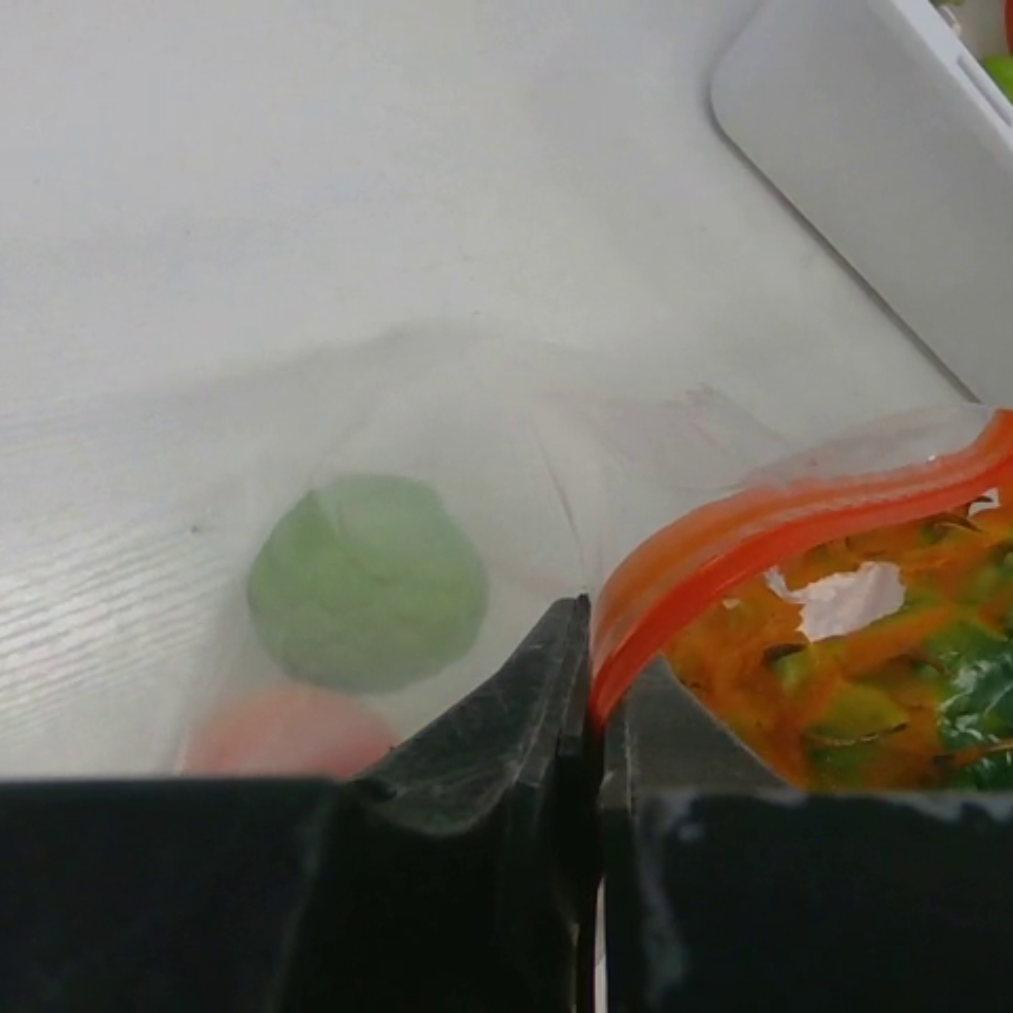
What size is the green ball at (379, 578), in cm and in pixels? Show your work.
Physical span ≈ 8.7 cm
Edge pixels: (261, 638), (464, 536)
Apparent span = √((464 - 261)² + (638 - 536)²) = 227 px
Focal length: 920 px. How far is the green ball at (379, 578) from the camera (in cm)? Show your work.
Distance = focal length × physical span / apparent span = 920 × 8.7 / 227 = 35.3 cm
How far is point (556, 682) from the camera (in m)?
0.108
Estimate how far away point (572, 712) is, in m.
0.105
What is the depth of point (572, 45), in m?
0.468
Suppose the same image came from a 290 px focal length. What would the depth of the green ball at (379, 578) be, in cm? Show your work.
Distance = focal length × physical span / apparent span = 290 × 8.7 / 227 = 11.1 cm
